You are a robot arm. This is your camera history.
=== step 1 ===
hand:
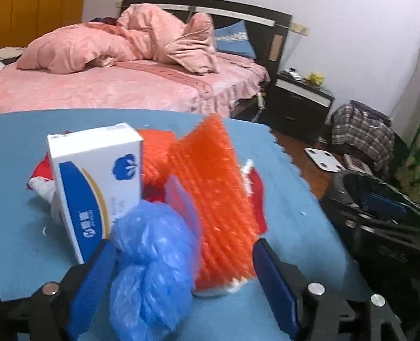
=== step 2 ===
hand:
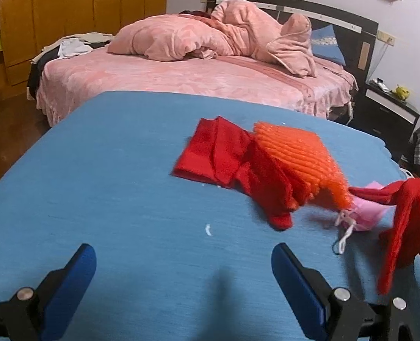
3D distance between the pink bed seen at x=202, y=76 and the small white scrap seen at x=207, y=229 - 629 millimetres
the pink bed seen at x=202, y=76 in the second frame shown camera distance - 706 millimetres
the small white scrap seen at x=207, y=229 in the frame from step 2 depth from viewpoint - 181 millimetres
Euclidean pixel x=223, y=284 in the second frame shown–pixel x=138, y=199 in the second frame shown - 105 millimetres
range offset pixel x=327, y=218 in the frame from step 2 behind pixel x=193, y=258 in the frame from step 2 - 47 millimetres
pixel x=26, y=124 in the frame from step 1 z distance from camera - 316 millimetres
